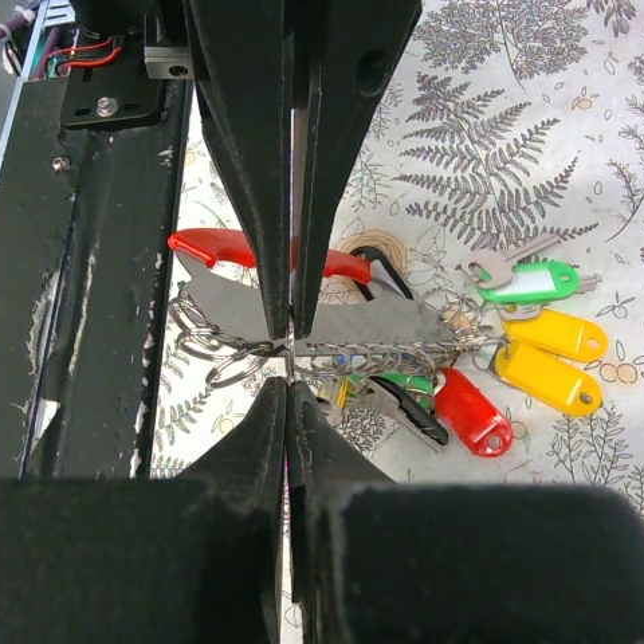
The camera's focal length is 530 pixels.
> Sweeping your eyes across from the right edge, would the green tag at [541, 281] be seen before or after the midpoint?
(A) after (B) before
B
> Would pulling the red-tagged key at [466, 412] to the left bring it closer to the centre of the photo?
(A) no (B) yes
B
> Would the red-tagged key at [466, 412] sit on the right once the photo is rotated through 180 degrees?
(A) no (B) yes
A
